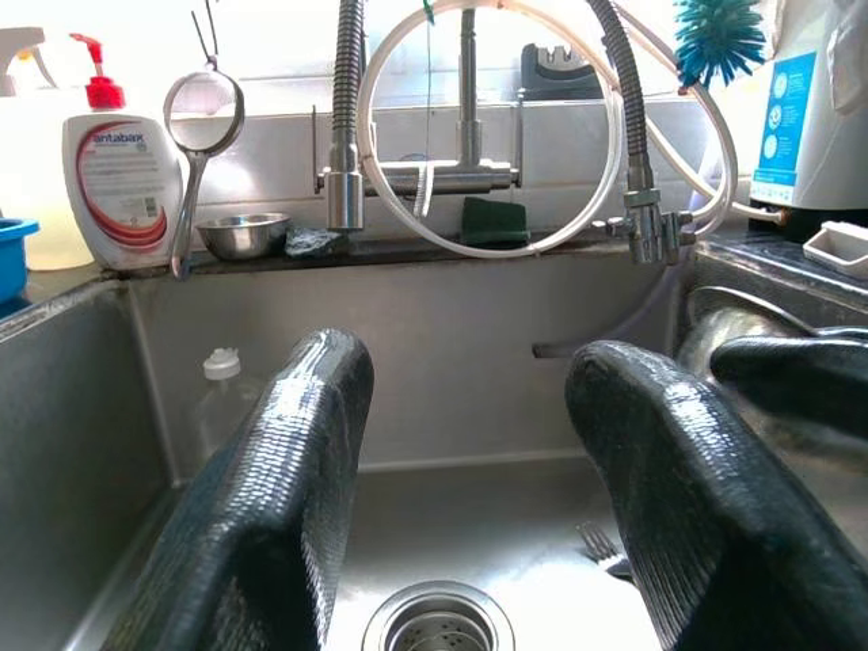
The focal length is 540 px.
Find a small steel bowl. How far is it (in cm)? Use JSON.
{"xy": [246, 236], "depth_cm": 48.0}
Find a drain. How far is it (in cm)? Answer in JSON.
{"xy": [436, 616], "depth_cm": 39.8}
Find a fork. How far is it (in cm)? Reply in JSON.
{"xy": [601, 549], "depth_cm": 44.7}
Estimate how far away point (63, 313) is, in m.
0.396
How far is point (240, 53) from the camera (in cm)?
55.7
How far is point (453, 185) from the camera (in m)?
0.490
